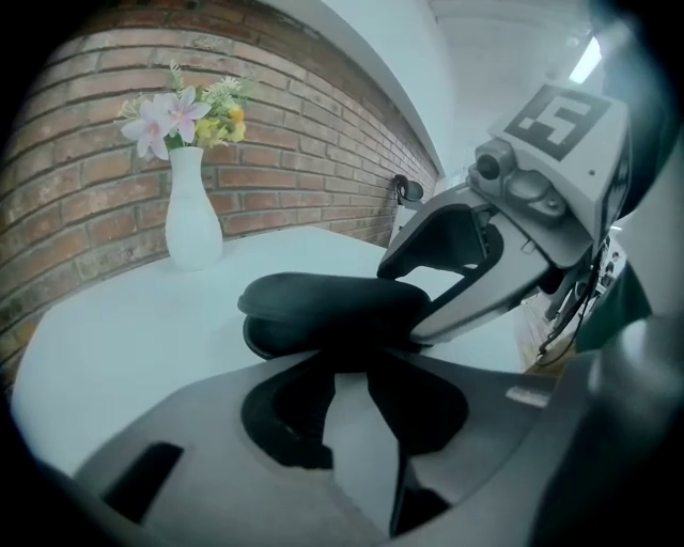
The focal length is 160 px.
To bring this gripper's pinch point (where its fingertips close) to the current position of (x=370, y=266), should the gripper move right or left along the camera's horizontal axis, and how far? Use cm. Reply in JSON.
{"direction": "right", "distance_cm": 4.2}

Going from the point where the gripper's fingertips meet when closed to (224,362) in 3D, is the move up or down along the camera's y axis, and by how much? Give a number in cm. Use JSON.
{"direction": "down", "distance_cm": 2.7}

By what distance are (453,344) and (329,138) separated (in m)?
0.686

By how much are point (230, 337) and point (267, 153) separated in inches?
18.00

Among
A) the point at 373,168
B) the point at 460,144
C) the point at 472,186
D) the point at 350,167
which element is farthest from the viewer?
the point at 460,144

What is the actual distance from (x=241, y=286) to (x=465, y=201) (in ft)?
0.919

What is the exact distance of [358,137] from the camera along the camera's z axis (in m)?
0.595

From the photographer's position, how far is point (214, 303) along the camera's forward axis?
0.171 m

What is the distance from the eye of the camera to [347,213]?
2.422ft

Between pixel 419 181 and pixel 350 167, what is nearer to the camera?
pixel 350 167

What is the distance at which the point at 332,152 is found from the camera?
0.528m

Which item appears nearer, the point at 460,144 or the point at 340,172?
the point at 340,172

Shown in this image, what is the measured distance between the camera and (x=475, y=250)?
0.119 meters

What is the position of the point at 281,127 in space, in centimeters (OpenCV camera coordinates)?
(-18.1, -40.7, 34.8)

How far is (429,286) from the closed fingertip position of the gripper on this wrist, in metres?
0.222

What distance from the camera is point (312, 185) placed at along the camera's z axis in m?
0.523

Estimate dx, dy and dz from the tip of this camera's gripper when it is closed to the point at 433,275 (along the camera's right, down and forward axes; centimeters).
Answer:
(18.0, -4.6, 21.3)

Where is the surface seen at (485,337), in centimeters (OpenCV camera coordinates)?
(19.6, 9.2, 17.5)

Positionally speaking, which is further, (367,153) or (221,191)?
(367,153)

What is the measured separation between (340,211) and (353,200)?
105 millimetres

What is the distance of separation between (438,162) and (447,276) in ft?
6.453

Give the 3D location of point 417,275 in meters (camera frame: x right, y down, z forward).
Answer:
(0.146, 0.007, 0.314)

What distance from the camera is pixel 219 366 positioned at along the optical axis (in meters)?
0.107

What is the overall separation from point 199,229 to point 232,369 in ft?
0.771

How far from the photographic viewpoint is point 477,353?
5.99 inches

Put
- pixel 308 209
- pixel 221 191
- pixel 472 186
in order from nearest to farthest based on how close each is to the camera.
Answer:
pixel 472 186 → pixel 221 191 → pixel 308 209

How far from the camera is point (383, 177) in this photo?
88.0 cm
